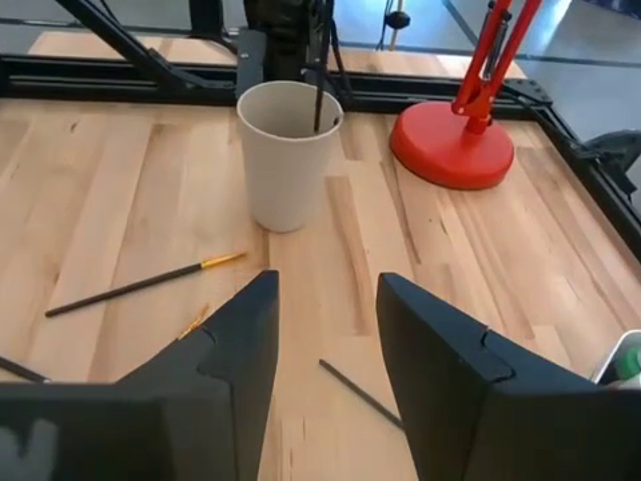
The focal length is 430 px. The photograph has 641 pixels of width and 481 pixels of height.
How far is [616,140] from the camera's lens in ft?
1.81

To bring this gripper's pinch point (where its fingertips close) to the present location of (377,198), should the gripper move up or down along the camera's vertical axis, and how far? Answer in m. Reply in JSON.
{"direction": "up", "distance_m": 0.065}

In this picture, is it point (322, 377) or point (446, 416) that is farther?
point (322, 377)

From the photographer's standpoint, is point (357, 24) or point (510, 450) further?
point (357, 24)

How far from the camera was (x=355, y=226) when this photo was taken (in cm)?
44.7

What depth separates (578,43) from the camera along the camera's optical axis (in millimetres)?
3033

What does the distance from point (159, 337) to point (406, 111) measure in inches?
15.73

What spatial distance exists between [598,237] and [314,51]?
0.38 meters

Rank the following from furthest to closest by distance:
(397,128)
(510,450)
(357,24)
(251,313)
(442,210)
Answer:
1. (357,24)
2. (397,128)
3. (442,210)
4. (251,313)
5. (510,450)

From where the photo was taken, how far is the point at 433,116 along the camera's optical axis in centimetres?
55.1

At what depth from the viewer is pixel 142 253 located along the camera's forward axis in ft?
1.27

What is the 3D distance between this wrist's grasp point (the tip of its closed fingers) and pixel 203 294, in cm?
28.1

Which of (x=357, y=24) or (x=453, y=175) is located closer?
(x=453, y=175)

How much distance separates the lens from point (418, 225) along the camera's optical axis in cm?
46.1

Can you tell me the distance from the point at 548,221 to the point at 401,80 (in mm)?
274

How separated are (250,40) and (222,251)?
27.1 cm

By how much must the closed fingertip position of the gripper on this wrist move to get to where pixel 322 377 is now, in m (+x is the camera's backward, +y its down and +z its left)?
(-0.226, 0.087, 0.003)

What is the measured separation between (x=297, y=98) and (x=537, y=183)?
1.071 ft

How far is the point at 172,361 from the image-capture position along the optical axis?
0.06m

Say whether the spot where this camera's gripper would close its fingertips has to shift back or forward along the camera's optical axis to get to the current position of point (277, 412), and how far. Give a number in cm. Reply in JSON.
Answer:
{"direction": "forward", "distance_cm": 20.4}

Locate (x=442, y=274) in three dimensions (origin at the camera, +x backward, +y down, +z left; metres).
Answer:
(-0.422, 0.033, -0.116)

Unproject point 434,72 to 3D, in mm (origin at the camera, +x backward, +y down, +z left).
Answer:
(-679, -258, -175)

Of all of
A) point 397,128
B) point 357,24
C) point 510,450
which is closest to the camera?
point 510,450

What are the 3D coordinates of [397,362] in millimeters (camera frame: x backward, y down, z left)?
(-92, 26, -16)

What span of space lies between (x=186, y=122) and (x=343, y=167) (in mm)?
202

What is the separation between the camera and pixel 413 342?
84mm

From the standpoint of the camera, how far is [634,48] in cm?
307.6
